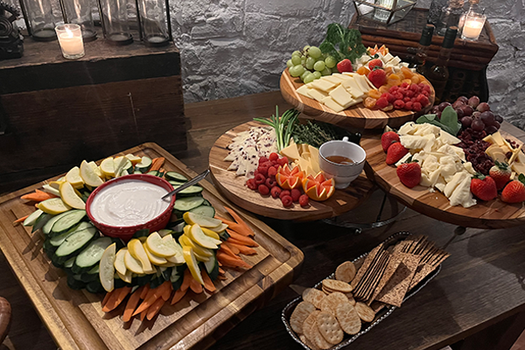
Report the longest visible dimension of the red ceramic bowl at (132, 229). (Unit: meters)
It measures roughly 0.15 meters.

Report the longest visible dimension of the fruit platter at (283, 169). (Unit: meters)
It measures roughly 0.35 meters.

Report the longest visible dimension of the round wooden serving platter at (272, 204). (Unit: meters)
It measures roughly 0.30 meters.

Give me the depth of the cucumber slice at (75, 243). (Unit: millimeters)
I'd estimate 947 millimeters.

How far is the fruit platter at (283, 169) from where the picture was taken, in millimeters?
Roughly 1137 millimeters.

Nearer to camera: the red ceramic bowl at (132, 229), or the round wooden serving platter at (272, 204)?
The red ceramic bowl, it seems.

